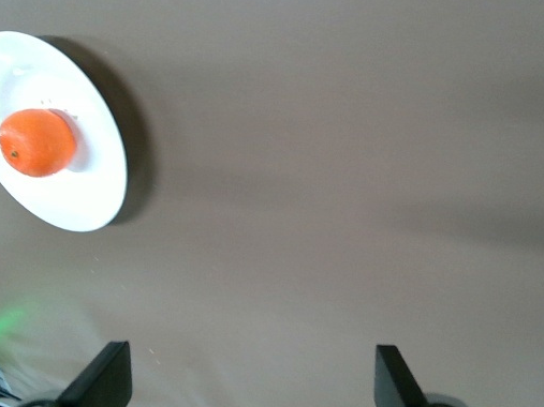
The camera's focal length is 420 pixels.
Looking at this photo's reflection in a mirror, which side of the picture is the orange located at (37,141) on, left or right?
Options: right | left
right

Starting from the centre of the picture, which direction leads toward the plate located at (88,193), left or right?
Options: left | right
left

